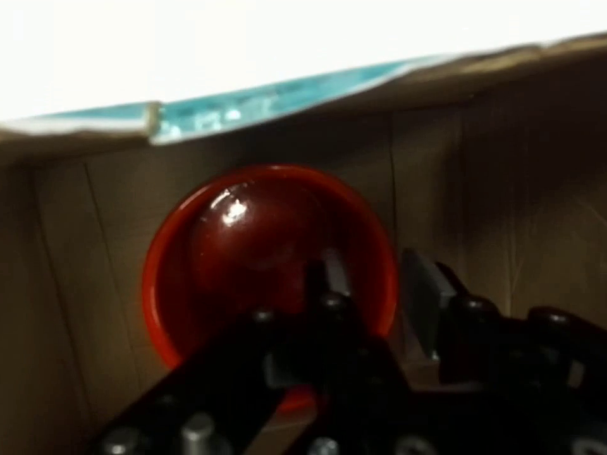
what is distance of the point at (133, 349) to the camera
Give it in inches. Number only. 10
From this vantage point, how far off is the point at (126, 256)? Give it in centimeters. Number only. 24
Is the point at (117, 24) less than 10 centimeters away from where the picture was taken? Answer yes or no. No.
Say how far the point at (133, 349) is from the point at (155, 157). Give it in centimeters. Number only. 11
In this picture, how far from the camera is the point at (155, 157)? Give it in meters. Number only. 0.24
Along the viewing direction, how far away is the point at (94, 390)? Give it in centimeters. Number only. 25
